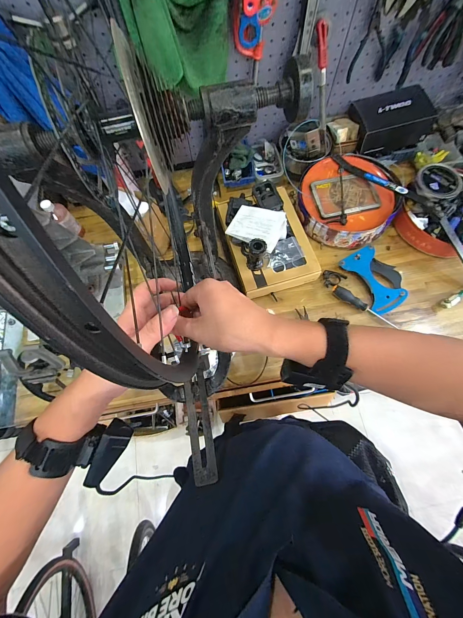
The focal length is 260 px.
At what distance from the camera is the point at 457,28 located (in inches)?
24.69

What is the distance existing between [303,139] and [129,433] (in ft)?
2.904

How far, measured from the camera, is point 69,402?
25.5 cm

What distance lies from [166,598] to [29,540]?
0.530 feet

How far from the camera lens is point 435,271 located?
0.791m

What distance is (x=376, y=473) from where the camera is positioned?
15.50 inches

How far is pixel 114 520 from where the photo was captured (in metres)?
1.287

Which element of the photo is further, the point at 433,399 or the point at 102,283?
the point at 102,283

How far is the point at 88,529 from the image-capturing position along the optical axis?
1267 mm

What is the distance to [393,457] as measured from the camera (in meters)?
1.381

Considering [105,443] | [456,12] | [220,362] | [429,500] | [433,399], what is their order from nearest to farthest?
[433,399], [105,443], [220,362], [456,12], [429,500]

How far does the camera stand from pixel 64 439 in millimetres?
255

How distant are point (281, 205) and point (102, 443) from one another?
2.420 feet

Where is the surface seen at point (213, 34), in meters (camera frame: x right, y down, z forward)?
(-0.040, -0.604, 0.567)

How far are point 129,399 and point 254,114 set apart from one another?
68.8cm

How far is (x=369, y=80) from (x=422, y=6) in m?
0.170

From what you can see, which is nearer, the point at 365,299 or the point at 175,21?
the point at 175,21

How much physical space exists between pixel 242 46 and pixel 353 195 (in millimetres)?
470

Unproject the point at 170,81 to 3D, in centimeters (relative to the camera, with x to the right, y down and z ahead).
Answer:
(-13.8, -51.6, 58.5)

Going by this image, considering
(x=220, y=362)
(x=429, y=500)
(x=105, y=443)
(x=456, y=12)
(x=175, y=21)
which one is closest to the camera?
(x=105, y=443)

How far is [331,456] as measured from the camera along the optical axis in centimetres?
35.4

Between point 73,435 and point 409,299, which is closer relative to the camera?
point 73,435

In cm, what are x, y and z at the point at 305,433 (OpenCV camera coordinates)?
(11.4, 19.2, 39.8)
